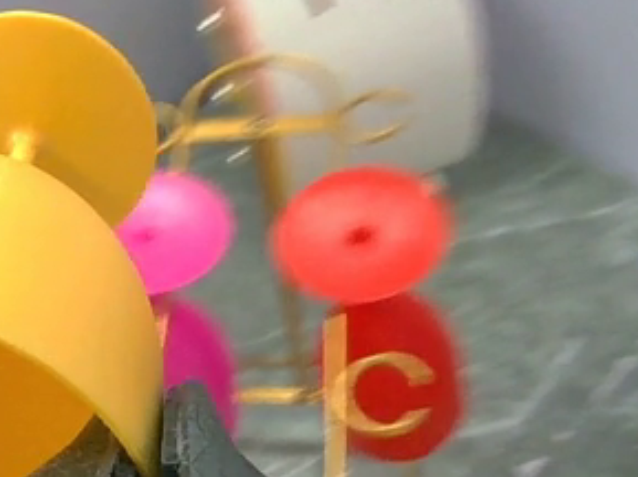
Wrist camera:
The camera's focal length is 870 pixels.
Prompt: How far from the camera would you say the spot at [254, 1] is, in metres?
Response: 0.648 metres.

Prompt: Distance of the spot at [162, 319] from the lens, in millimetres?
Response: 430 millimetres.

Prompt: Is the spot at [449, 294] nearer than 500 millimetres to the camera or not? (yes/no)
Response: No.

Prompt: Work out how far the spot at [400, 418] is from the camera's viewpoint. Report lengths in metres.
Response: 0.454 metres.

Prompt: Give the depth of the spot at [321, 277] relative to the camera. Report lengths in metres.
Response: 0.374 metres.

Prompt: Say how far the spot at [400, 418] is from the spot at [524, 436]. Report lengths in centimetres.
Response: 25.6 centimetres.

